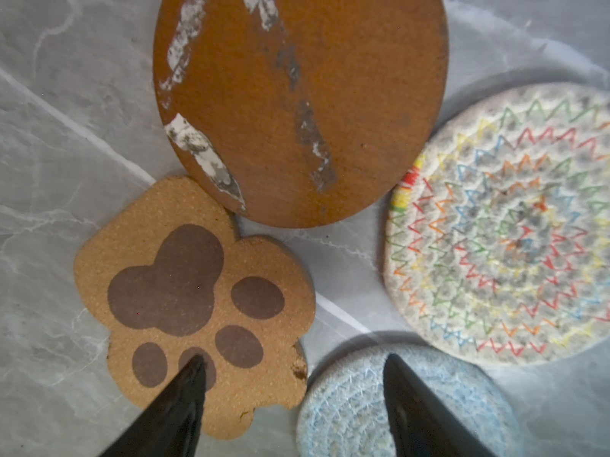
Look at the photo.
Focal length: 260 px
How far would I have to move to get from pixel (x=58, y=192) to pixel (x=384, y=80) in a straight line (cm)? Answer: Around 15.8 cm, point to point.
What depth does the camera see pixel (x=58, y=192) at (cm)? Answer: Looks like 12.3 cm.
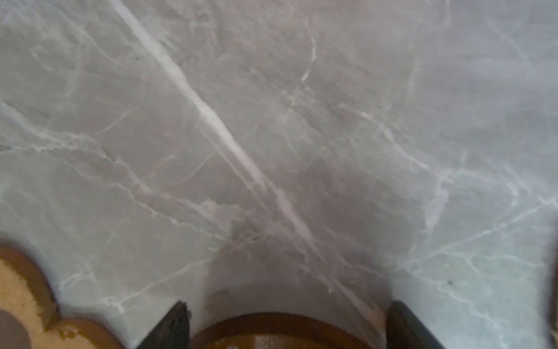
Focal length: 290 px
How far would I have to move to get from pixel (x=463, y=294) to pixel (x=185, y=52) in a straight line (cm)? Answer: Around 11.9 cm, point to point.
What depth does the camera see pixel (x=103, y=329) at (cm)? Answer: Looks like 11.8 cm.
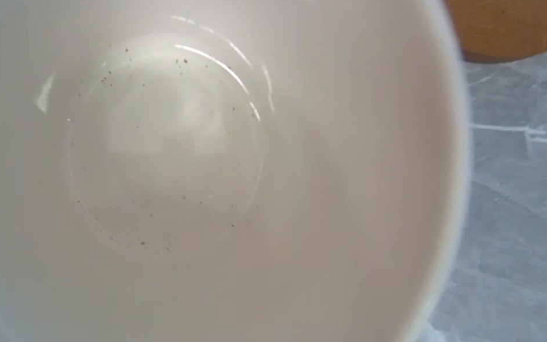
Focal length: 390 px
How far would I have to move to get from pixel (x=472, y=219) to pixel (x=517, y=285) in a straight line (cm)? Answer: Around 3.4 cm, point to point.
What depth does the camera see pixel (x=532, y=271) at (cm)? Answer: Looks like 21.7 cm.
